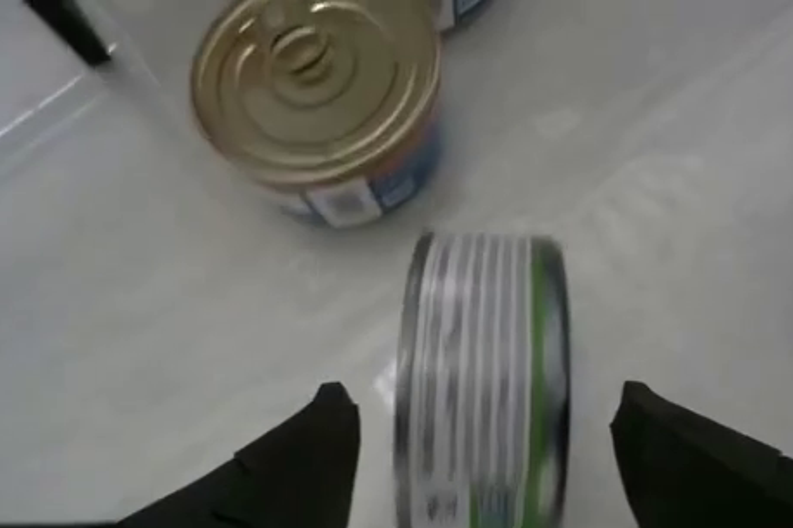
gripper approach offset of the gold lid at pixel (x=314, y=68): 108 mm
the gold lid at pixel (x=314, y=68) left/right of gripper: left
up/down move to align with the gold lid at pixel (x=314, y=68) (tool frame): 70 mm up
